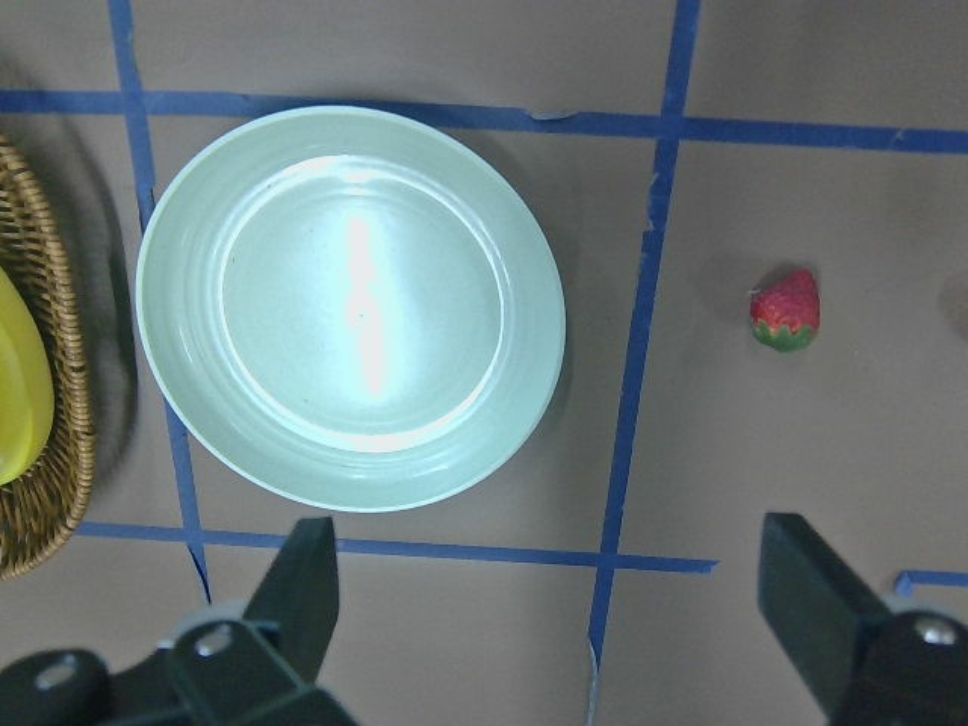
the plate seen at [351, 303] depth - 34.0 cm
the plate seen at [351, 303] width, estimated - 19.4 cm
